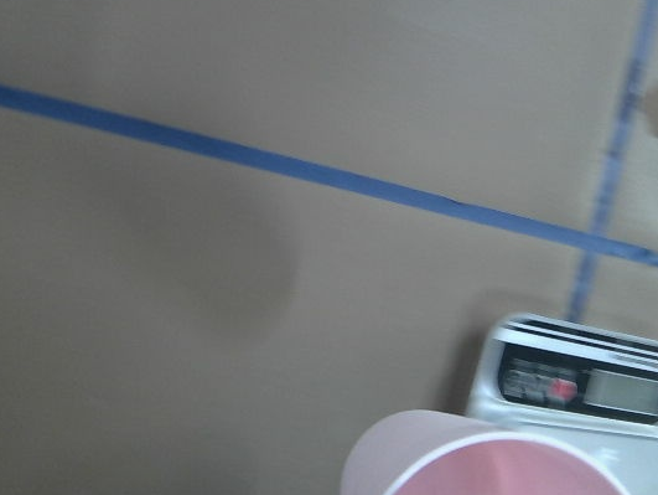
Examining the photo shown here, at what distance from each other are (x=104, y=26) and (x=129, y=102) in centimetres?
3.6

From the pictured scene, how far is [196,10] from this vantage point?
0.28 m

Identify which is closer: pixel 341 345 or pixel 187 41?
pixel 187 41

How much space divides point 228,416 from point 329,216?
0.389ft

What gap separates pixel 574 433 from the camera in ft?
1.11

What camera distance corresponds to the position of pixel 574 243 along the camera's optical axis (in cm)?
35.9

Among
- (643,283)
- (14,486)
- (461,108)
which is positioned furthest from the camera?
(643,283)

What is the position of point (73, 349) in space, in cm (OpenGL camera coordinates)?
(-12.4, -5.0, -27.6)

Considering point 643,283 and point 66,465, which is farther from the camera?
point 643,283

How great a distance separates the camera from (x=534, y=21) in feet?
1.11

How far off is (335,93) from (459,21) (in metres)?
0.08

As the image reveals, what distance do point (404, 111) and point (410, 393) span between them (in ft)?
0.53

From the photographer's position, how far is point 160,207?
28.3cm

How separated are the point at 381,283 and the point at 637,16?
230 millimetres

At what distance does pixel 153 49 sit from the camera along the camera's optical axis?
27.6 cm

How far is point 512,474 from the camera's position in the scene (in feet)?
0.73

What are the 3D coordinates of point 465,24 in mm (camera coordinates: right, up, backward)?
(76, 124, -325)

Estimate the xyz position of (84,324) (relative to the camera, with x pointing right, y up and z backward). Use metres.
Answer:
(-0.119, -0.037, -0.277)

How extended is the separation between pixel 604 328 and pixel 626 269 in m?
0.04

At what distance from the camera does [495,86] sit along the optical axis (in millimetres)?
334

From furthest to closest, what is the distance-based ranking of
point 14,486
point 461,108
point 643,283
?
point 643,283 → point 461,108 → point 14,486

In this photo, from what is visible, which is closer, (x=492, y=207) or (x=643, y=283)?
(x=492, y=207)

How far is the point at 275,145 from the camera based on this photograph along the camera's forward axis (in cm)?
29.8
